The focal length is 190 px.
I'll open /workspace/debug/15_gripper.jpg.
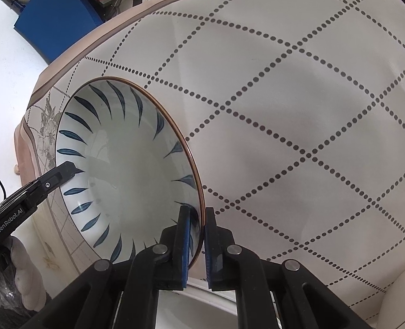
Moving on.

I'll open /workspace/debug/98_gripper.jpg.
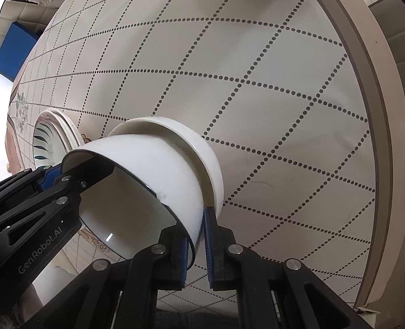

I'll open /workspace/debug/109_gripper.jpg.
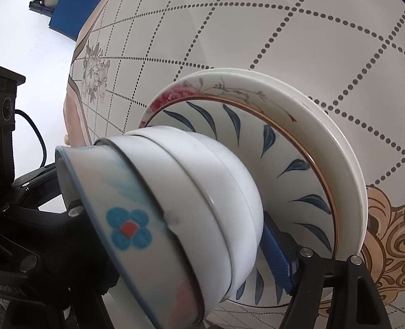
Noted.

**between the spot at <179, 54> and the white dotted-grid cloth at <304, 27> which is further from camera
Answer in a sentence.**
Between the spot at <179, 54> and the white dotted-grid cloth at <304, 27>, the greater distance from the camera belongs to the spot at <179, 54>.

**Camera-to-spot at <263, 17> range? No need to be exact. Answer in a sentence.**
The distance from the camera to the spot at <263, 17> is 4 inches.

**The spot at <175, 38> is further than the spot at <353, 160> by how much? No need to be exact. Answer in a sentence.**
How much farther the spot at <175, 38> is than the spot at <353, 160> from the camera: 3 inches.

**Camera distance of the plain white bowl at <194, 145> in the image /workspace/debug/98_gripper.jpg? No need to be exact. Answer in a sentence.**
The plain white bowl at <194, 145> in the image /workspace/debug/98_gripper.jpg appears at a camera distance of 5 inches.

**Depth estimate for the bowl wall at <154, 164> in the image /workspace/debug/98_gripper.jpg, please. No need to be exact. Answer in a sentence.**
Seen from the camera, the bowl wall at <154, 164> in the image /workspace/debug/98_gripper.jpg lies at a depth of 4 inches.

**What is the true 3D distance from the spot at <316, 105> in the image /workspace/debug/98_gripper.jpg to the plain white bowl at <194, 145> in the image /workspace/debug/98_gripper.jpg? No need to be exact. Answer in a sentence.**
The straight-line distance between the spot at <316, 105> in the image /workspace/debug/98_gripper.jpg and the plain white bowl at <194, 145> in the image /workspace/debug/98_gripper.jpg is 4 inches.

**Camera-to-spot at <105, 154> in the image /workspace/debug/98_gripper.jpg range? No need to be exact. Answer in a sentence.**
The distance from the camera to the spot at <105, 154> in the image /workspace/debug/98_gripper.jpg is 4 inches.

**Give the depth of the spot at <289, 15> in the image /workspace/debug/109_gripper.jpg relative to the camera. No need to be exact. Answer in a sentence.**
The camera's distance to the spot at <289, 15> in the image /workspace/debug/109_gripper.jpg comes out to 3 inches.

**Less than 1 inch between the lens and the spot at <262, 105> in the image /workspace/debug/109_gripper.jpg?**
No

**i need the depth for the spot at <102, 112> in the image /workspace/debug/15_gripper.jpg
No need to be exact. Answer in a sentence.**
The camera depth at the spot at <102, 112> in the image /workspace/debug/15_gripper.jpg is 5 inches.

